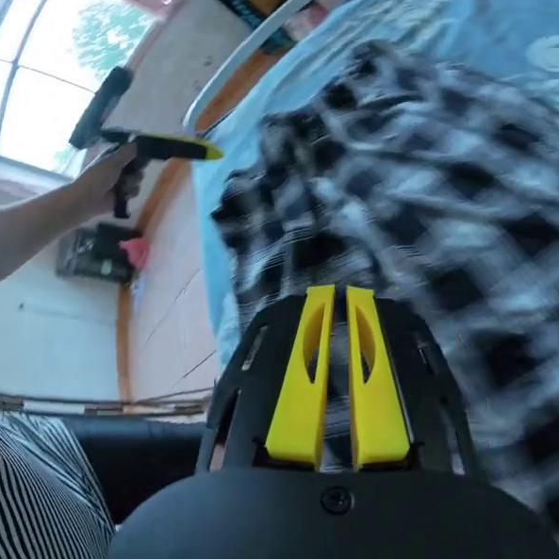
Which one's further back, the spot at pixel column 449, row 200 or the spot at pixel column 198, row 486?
the spot at pixel column 449, row 200
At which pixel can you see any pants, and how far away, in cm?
column 495, row 252, 11 cm
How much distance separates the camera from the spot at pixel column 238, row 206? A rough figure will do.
29 cm
